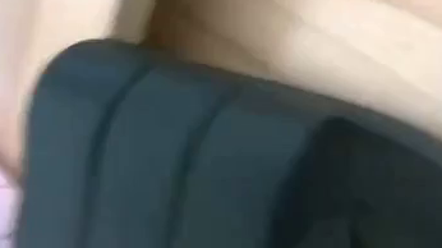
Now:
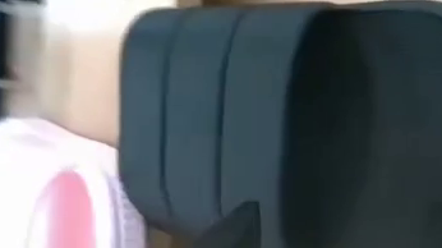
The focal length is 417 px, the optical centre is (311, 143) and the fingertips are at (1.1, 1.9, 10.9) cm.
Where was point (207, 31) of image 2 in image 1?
[169, 104]
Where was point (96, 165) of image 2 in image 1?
out of view
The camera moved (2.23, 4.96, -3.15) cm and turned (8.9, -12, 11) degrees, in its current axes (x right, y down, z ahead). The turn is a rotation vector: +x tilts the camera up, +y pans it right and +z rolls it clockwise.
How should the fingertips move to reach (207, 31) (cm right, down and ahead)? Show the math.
Match in image 1: (169, 104)
Lens distortion: small
With the camera's turn undone = (169, 104) rotated by (-8.9, 12, -11) degrees = (262, 187)
Shift in y = 187 - 31 = 156 px
Pixels from centre = 187 - 143 = 44 px
Depth = (focal length · move down - pixels from centre · move ahead) / shift = (417 · 4.96 - 44 · (-3.15)) / 156 = (2068.32 - (-138.6)) / 156 = 2206.92 / 156 = 14.1 cm
Right of the camera = (x - centre x) · depth / focal length = (207 - 311) · 14.1 / 417 = -3.5 cm
Down from the camera = (y - centre y) · depth / focal length = (31 - 143) · 14.1 / 417 = -3.8 cm
From the fingertips = (right, down, depth) - fingertips = (-3.5, -3.8, 14.1) - (1.1, 1.9, 10.9) = (-4.6, -5.7, 3.2) cm
Would the fingertips close on that exact spot? no
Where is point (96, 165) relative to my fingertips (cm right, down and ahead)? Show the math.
Match in image 1: out of view, so can't triangulate
Estimated depth ≈ 18.0 cm
Right of the camera = (x - centre x) · depth / focal length = (96 - 311) · 18.0 / 417 = -9.3 cm
Down from the camera = (y - centre y) · depth / focal length = (165 - 143) · 18.0 / 417 = 0.9 cm
From the fingertips = (right, down, depth) - fingertips = (-9.3, 0.9, 18.0) - (1.1, 1.9, 10.9) = (-10.4, -1.0, 7.1) cm
Would the fingertips close on that exact spot? no
